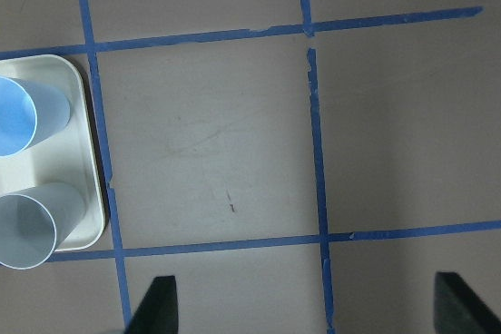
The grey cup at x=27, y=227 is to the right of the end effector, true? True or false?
false
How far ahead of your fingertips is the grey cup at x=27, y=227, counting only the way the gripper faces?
30.2 cm from the fingertips.
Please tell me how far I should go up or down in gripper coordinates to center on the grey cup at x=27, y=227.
Go 8.1 cm down.
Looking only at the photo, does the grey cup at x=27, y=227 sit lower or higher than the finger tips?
In the photo, the grey cup at x=27, y=227 appears higher than the finger tips.
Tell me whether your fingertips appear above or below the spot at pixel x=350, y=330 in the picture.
In the picture, the fingertips are above the spot at pixel x=350, y=330.
